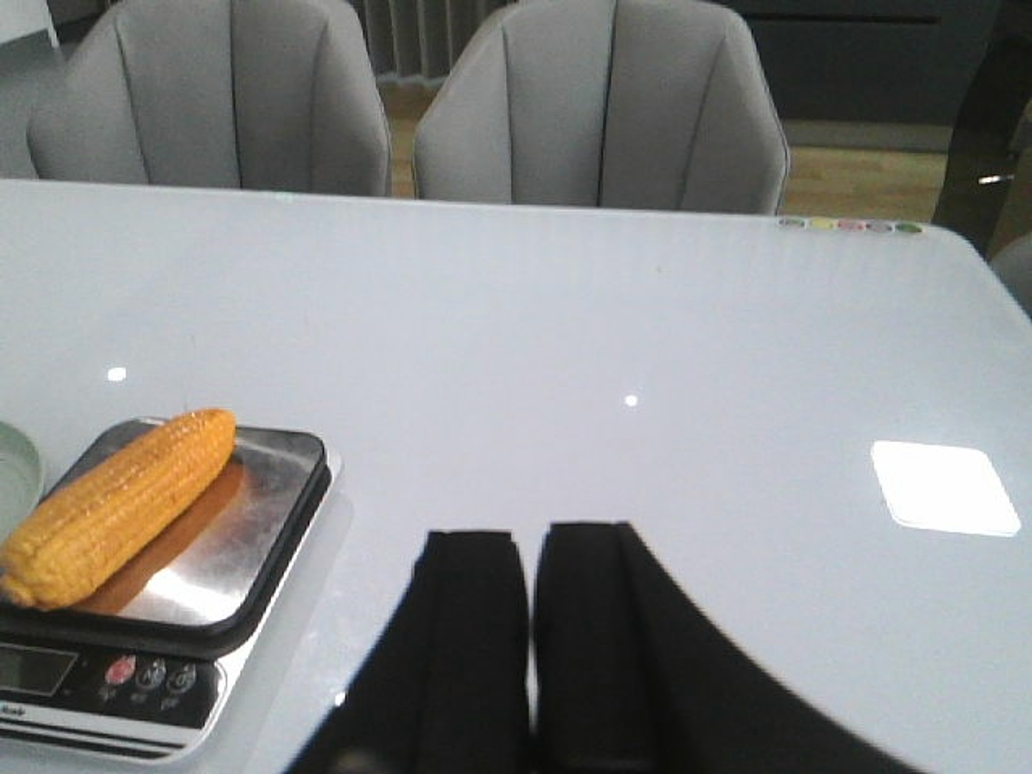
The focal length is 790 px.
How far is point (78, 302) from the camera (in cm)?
68.0
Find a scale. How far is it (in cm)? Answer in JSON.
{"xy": [126, 673], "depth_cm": 35.5}
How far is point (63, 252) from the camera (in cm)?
76.0
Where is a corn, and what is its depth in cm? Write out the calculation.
Location: (99, 520)
Edge pixels: (89, 471), (149, 539)
Size in pixels = √((149 - 89)² + (539 - 471)²) = 91 px
Actual size ≈ 4.3 cm
Depth = focal length × actual size / size in pixels = 790 × 4.3 / 91 = 37.3 cm
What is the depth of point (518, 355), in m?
0.607
